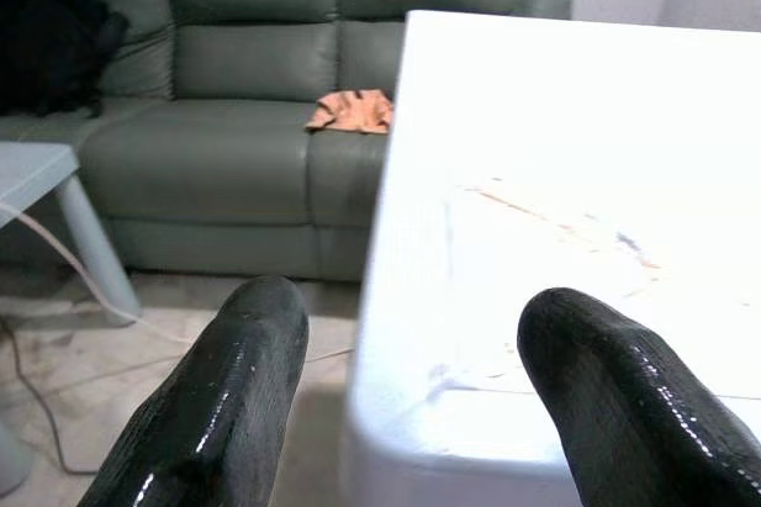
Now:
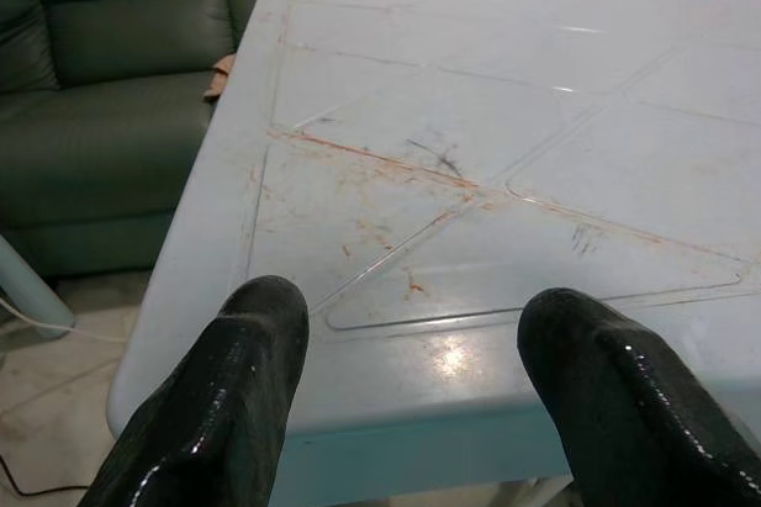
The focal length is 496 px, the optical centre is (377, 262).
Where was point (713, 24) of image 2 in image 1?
out of view
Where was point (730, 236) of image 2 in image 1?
out of view
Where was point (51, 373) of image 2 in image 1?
[111, 358]
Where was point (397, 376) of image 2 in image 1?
hidden
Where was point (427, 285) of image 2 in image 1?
hidden
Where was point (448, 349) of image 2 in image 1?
hidden
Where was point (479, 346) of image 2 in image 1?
hidden
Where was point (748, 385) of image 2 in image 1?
out of view
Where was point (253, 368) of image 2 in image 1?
on the gripper
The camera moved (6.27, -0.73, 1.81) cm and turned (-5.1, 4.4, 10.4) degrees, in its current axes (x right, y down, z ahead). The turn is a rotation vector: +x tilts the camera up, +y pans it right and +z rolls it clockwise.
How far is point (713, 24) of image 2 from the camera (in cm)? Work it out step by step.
In image 1: out of view, so can't triangulate
Depth by eye: about 35.7 cm
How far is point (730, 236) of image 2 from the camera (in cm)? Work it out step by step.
In image 1: out of view, so can't triangulate
Depth by eye: about 18.0 cm
